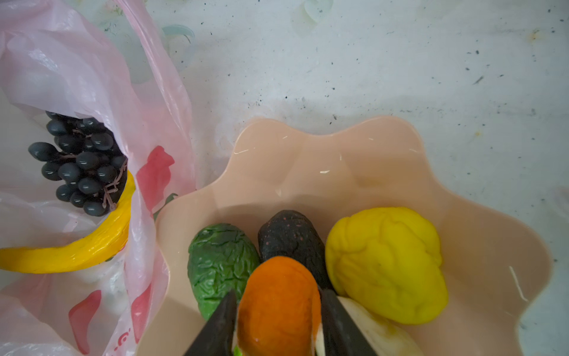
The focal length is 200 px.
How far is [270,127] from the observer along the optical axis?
15.0 cm

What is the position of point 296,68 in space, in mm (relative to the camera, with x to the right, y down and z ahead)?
(20, -128, 228)

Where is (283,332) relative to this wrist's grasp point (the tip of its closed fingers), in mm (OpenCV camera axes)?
(3, 2, -17)

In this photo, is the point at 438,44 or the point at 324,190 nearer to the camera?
the point at 324,190

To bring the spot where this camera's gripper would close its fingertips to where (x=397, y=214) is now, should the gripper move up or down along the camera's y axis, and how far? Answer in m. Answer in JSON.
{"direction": "up", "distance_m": 0.036}

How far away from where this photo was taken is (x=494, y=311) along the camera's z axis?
4.75 inches

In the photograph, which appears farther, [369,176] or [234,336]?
[369,176]

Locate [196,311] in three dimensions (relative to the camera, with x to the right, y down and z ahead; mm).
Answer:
(-67, 95, 164)

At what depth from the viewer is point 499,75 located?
0.186m

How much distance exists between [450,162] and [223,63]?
26.6 centimetres

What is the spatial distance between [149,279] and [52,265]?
14.7cm

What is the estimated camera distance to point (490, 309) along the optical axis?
122 mm

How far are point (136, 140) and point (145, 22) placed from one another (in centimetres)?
9.5

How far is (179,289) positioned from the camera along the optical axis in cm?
16.0

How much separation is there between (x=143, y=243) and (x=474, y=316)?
0.227 metres

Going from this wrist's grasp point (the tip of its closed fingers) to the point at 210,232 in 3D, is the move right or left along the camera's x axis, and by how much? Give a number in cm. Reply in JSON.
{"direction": "left", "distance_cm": 4.9}

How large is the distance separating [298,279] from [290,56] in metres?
0.230

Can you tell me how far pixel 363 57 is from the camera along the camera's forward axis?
215 millimetres

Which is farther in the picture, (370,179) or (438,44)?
(438,44)

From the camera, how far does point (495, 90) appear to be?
7.28 inches

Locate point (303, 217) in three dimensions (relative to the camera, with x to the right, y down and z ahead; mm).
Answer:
(19, 21, 154)

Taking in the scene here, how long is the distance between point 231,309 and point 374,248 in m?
0.081

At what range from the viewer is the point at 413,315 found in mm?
108

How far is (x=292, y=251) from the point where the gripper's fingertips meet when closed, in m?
0.047

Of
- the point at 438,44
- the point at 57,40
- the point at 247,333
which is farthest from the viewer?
the point at 438,44

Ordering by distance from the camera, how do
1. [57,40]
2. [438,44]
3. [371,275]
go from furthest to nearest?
[438,44]
[57,40]
[371,275]

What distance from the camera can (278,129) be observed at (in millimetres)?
151
